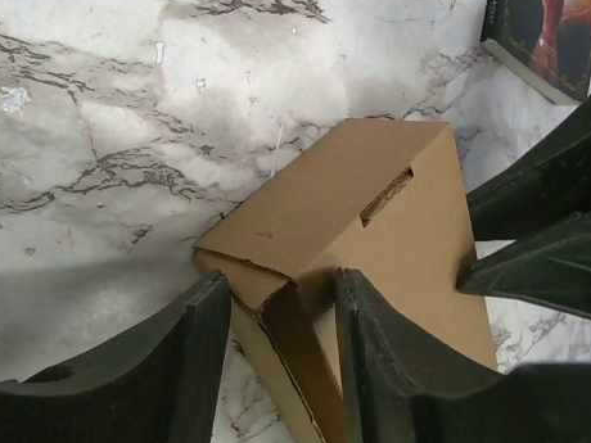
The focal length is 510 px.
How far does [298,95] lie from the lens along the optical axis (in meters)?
0.198

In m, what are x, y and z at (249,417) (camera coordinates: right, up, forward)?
(-0.019, -0.081, 0.207)

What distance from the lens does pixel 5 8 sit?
125 mm

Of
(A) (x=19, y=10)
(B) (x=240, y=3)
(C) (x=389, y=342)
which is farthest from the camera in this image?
(B) (x=240, y=3)

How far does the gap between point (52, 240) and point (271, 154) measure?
0.084m

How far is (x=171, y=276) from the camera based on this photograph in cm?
17.0

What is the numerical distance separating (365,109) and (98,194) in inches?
5.05

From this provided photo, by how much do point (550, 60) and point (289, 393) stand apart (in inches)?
11.77

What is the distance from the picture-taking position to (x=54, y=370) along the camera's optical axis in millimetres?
77

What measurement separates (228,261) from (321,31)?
0.339ft

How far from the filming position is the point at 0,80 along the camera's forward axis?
0.127 meters

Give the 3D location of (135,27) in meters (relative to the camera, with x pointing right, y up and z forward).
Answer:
(-0.047, 0.057, 0.149)

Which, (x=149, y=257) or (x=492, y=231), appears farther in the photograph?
(x=492, y=231)

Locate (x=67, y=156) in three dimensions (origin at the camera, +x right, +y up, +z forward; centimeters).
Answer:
(-6.3, 1.8, 14.1)

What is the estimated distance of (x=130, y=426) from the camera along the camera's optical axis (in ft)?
0.211

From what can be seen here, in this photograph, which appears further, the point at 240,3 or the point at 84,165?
the point at 240,3

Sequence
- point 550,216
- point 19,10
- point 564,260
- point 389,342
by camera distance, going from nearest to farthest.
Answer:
1. point 389,342
2. point 19,10
3. point 564,260
4. point 550,216

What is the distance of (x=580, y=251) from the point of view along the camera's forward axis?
0.199 metres

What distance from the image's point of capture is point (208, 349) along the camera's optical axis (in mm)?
114

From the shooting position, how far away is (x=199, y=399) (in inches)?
4.14

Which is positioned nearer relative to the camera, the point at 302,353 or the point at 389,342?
the point at 389,342

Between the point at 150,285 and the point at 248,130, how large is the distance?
0.065 metres

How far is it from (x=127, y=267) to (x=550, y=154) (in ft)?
0.574
